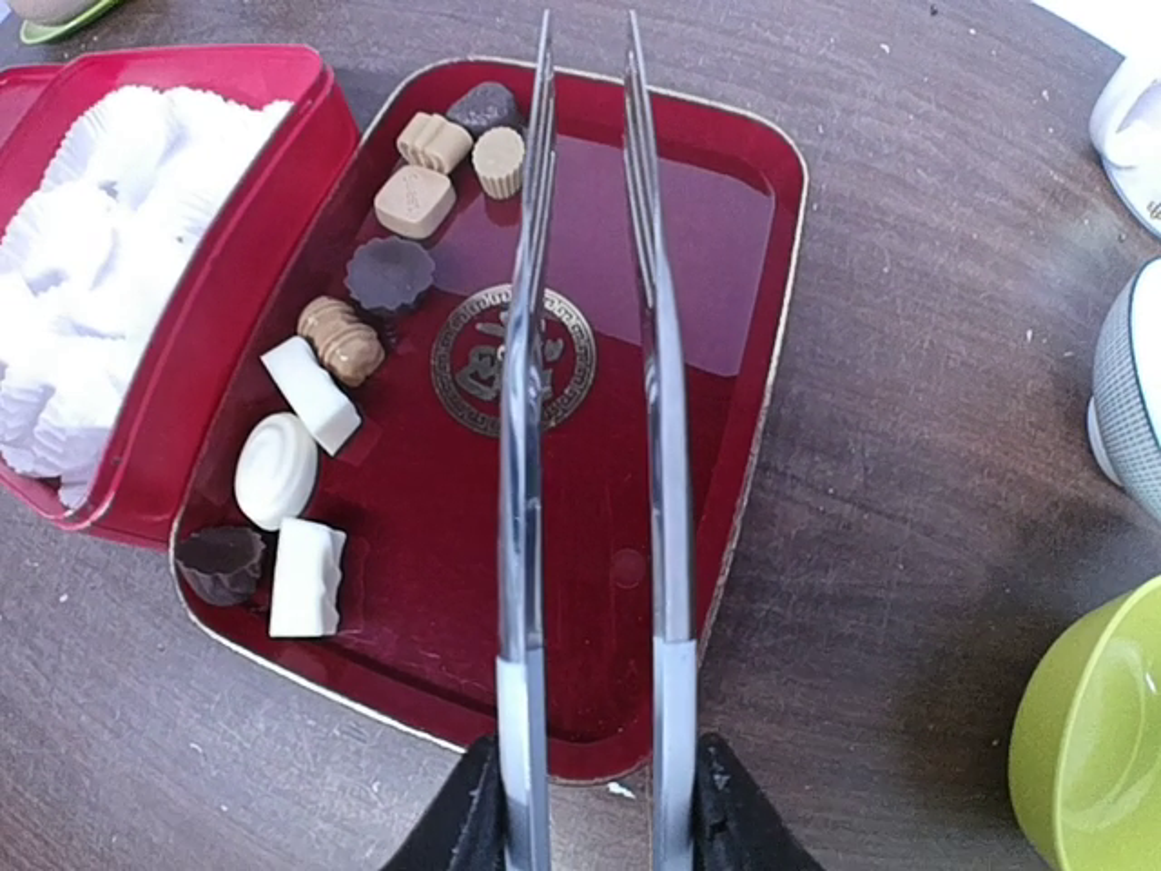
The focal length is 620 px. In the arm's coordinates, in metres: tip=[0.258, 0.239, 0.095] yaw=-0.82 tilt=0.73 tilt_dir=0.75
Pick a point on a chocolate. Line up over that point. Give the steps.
Chocolate: at (220, 561)
Where the gripper would land: (600, 702)
Gap right in the picture ≈ -0.115 m
Gap up in the picture ≈ 0.038 m
Picture right, in the arm's axes = (cos(yaw), sin(yaw)) = (cos(-0.82), sin(-0.82)) = (0.682, -0.731)
Picture up, in the arm's axes = (-sin(yaw), cos(yaw)) = (0.731, 0.682)
Move = gap right × picture right + gap up × picture up = -0.115 × (0.682, -0.731) + 0.038 × (0.731, 0.682) = (-0.051, 0.110) m
Goal = tip + move = (0.258, 0.239) + (-0.051, 0.110) = (0.207, 0.349) m
Distance to move = √((-0.051)² + 0.110²) = 0.121 m
Already lined up (within 0.02 m)? 0.121 ≥ 0.02, so no
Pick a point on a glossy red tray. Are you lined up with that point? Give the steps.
Glossy red tray: at (409, 490)
Where the gripper would land: (600, 702)
Gap right in the picture ≈ -0.060 m
Gap up in the picture ≈ 0.066 m
Picture right, in the arm's axes = (cos(yaw), sin(yaw)) = (cos(-0.82), sin(-0.82)) = (0.682, -0.731)
Picture up, in the arm's axes = (-sin(yaw), cos(yaw)) = (0.731, 0.682)
Move = gap right × picture right + gap up × picture up = -0.060 × (0.682, -0.731) + 0.066 × (0.731, 0.682) = (0.007, 0.089) m
Goal = tip + move = (0.258, 0.239) + (0.007, 0.089) = (0.265, 0.328) m
Distance to move = √(0.007² + 0.089²) = 0.089 m
Lined up (within 0.02 m)? 0.089 ≥ 0.02, so no
